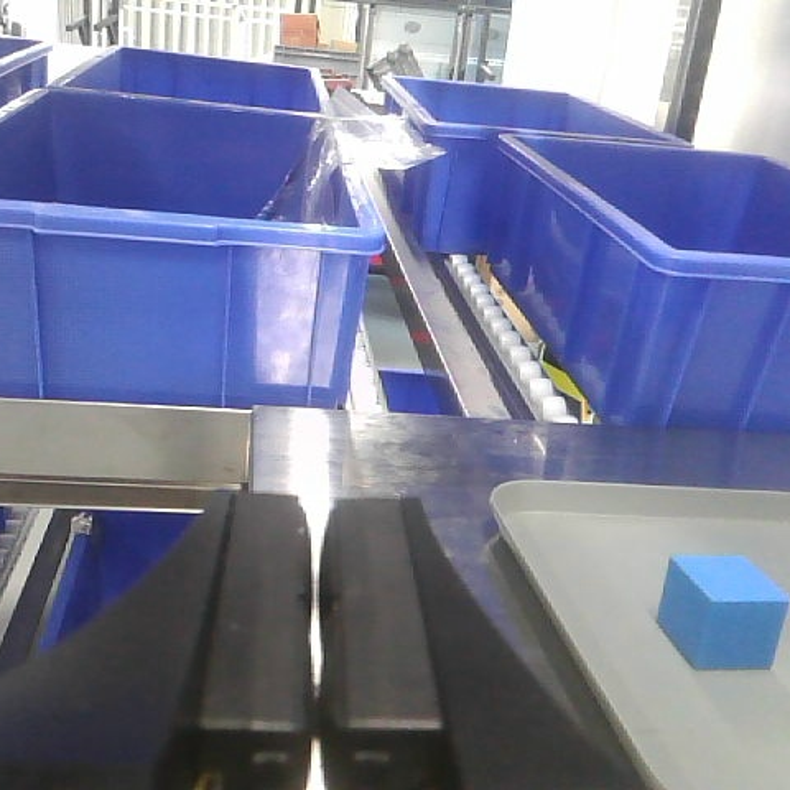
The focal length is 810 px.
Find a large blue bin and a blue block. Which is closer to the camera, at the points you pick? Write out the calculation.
Large blue bin: pixel (675, 272), depth ≈ 57.7 cm
Blue block: pixel (723, 609), depth ≈ 33.4 cm
Comparison: 33.4 < 57.7
Closer: blue block
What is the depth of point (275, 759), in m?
0.074
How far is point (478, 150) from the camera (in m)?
0.999
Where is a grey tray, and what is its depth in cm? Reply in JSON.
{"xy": [591, 543], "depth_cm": 43.4}
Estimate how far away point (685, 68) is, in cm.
124.7
